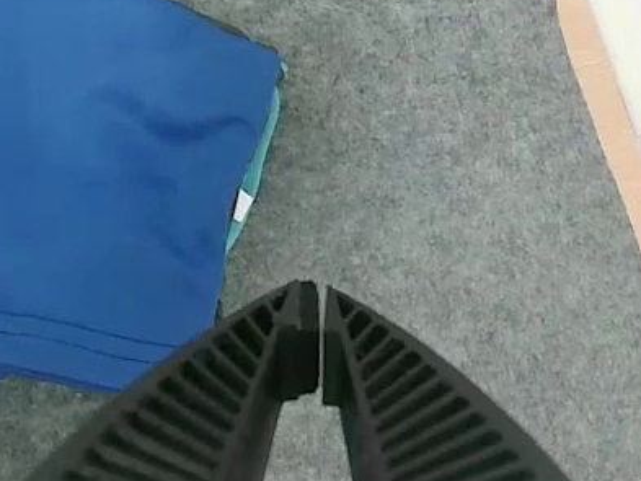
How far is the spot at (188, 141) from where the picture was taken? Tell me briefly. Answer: The spot at (188, 141) sits 29.6 cm from the camera.
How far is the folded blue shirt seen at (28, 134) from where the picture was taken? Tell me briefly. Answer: The folded blue shirt seen at (28, 134) sits 28.1 cm from the camera.
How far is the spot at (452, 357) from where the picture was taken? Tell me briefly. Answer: The spot at (452, 357) sits 39.9 cm from the camera.
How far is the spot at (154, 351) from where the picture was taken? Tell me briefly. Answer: The spot at (154, 351) sits 27.9 cm from the camera.
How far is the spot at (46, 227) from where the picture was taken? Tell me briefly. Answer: The spot at (46, 227) sits 27.7 cm from the camera.
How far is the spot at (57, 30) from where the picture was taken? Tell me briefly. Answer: The spot at (57, 30) sits 29.3 cm from the camera.
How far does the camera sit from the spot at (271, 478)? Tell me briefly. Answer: Along the camera's viewing axis, the spot at (271, 478) is 35.2 cm out.
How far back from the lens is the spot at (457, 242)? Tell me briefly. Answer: Looking through the camera, the spot at (457, 242) is about 41.1 cm away.
